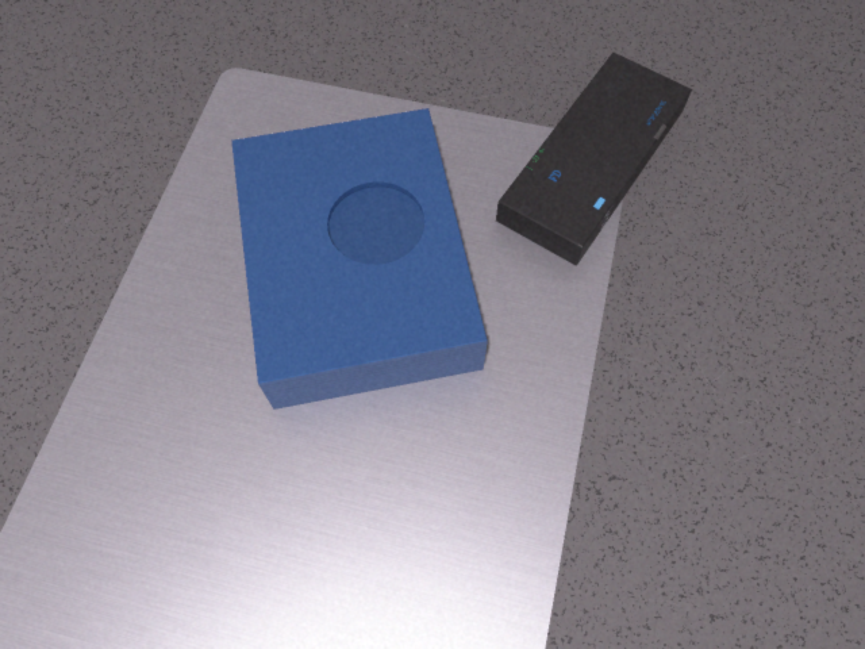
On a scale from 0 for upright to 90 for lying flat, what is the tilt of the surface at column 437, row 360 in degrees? Roughly 0°.
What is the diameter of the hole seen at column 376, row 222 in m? Roughly 0.051 m.
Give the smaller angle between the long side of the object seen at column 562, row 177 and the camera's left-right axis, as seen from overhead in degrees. Roughly 56°.
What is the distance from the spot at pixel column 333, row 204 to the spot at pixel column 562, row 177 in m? Roughly 0.132 m.
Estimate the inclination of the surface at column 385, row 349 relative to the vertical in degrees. Roughly 90°.
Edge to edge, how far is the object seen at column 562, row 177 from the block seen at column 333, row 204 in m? Roughly 0.028 m.
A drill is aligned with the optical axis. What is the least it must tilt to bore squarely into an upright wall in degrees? Roughly 65°.
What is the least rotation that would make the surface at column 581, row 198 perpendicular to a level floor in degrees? Roughly 90°.
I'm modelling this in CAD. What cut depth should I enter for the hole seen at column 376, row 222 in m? Roughly 0.005 m.
